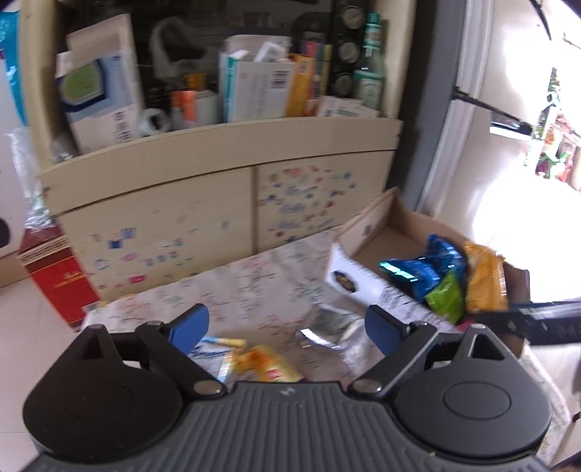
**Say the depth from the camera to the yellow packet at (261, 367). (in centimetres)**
Its depth is about 25.9cm.

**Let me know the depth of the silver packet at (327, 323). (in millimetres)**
About 301mm from the camera.

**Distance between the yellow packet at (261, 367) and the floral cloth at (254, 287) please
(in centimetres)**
Approximately 13.8cm.

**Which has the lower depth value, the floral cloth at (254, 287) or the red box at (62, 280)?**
The floral cloth is nearer.

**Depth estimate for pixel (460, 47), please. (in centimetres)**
30.1cm or so.

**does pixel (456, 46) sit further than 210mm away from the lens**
yes

